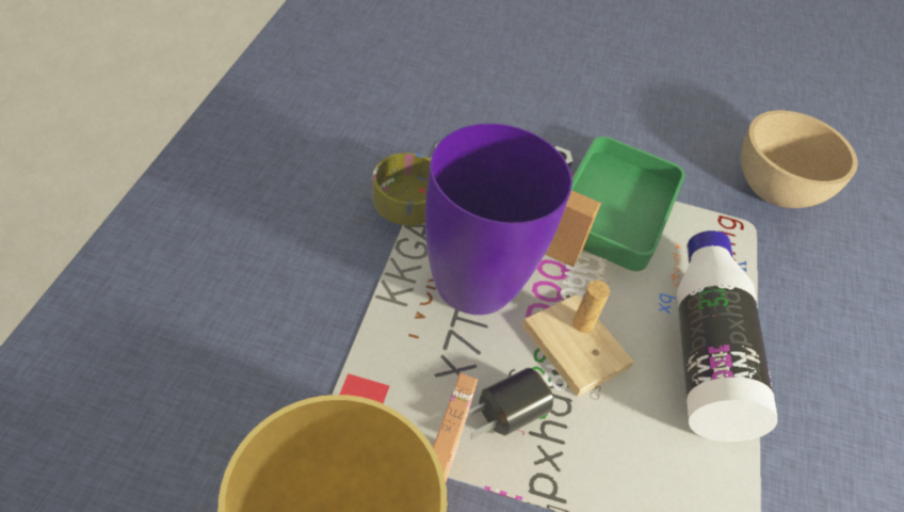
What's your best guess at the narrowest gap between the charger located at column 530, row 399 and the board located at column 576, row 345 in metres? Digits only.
0.02
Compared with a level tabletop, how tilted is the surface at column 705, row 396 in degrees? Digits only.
59
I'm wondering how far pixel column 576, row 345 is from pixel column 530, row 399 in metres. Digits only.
0.06
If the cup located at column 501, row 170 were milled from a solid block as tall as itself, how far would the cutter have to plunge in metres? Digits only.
0.10
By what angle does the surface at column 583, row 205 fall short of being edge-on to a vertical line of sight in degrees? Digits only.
89
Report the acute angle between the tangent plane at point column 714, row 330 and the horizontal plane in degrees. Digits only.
34
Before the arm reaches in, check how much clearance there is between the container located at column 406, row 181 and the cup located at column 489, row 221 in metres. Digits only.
0.03
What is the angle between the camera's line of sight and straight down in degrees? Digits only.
40
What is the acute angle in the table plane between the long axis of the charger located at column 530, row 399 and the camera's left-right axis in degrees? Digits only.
32
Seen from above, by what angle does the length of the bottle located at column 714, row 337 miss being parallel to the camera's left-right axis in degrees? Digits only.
83
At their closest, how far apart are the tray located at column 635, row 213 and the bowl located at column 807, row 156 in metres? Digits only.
0.05
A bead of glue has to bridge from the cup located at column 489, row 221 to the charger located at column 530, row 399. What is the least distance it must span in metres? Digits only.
0.05
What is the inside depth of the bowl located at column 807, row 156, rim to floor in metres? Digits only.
0.04
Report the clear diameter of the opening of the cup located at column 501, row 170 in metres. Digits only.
0.08
